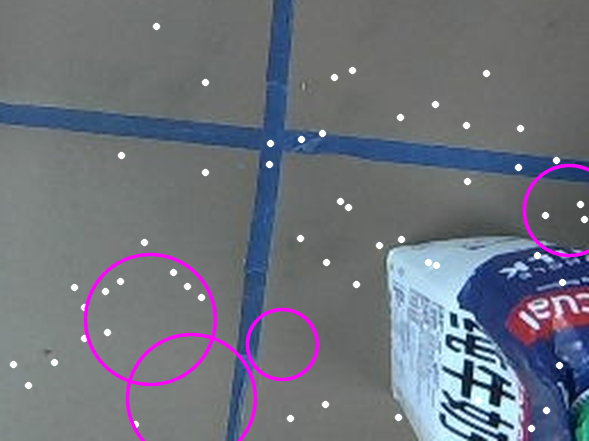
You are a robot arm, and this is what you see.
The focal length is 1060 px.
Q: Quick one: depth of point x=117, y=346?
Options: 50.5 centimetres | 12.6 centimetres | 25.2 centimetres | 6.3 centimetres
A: 50.5 centimetres
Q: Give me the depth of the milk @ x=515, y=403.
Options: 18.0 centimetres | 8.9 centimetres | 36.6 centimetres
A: 36.6 centimetres
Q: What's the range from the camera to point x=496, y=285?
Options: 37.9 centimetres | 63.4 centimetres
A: 37.9 centimetres
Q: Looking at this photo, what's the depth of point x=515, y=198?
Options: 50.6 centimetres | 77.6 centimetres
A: 50.6 centimetres
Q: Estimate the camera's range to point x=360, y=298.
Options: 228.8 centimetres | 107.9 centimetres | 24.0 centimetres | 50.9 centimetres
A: 50.9 centimetres
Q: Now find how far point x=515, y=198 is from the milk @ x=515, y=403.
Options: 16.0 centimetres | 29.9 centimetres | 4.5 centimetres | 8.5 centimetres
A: 16.0 centimetres
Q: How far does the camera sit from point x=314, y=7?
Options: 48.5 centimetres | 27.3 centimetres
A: 48.5 centimetres
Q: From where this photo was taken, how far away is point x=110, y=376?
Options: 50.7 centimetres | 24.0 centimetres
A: 50.7 centimetres
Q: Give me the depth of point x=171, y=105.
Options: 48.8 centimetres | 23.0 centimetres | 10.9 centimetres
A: 48.8 centimetres
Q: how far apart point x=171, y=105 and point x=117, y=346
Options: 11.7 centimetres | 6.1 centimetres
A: 11.7 centimetres
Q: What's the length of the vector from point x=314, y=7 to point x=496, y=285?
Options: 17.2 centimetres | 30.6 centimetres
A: 17.2 centimetres
